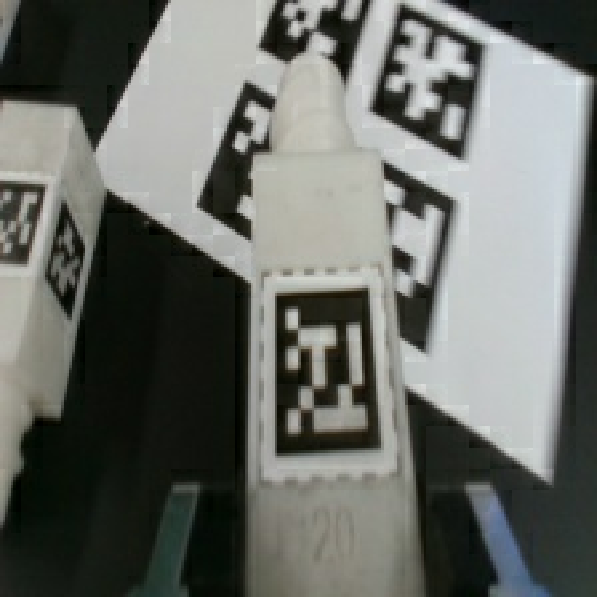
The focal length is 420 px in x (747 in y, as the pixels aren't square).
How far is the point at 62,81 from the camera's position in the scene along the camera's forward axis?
209 millimetres

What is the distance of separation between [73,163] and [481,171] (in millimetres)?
176

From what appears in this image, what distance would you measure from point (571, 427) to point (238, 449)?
12.8 cm

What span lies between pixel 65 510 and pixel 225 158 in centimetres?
10.4

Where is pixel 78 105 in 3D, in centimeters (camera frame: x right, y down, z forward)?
(-10.9, -5.1, 20.5)

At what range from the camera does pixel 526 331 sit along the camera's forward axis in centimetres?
17.4

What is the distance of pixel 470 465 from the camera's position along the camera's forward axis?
15.8cm

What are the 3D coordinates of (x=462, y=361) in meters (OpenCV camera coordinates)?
(0.064, 0.015, 0.170)

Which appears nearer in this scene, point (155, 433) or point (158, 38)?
point (155, 433)

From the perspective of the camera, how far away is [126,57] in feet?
0.704

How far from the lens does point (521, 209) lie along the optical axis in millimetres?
192

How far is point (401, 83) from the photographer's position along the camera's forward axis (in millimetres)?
213

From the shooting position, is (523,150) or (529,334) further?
(523,150)

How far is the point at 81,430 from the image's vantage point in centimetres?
16.0

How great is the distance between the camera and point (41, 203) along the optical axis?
0.501 feet

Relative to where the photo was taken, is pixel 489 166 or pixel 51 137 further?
pixel 489 166

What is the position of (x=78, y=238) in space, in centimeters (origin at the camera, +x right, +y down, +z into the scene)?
(-9.1, -1.3, 17.1)

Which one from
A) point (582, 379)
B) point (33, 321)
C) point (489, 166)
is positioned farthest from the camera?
point (489, 166)

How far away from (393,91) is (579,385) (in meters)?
0.110

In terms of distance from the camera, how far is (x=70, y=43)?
21.6 centimetres

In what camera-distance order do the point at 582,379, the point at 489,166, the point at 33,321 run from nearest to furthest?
1. the point at 33,321
2. the point at 582,379
3. the point at 489,166

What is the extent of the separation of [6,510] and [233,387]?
8.4cm

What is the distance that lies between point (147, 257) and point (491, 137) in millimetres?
163
